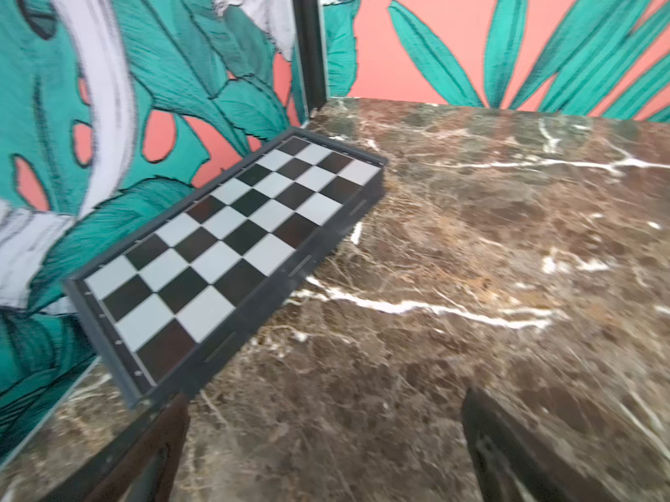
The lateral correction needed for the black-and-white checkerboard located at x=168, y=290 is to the left.
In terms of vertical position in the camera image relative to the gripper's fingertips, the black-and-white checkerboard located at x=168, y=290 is further up.
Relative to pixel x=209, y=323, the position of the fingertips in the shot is lower.
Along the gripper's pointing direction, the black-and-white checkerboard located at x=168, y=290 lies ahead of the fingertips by 9 centimeters.
